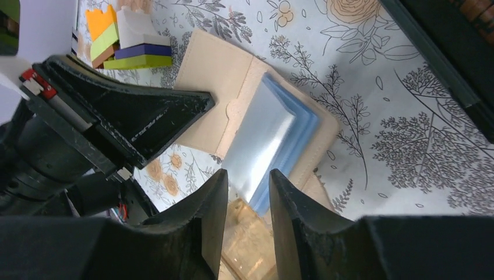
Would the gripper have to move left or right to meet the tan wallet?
left
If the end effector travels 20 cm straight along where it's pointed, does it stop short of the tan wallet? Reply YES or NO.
NO
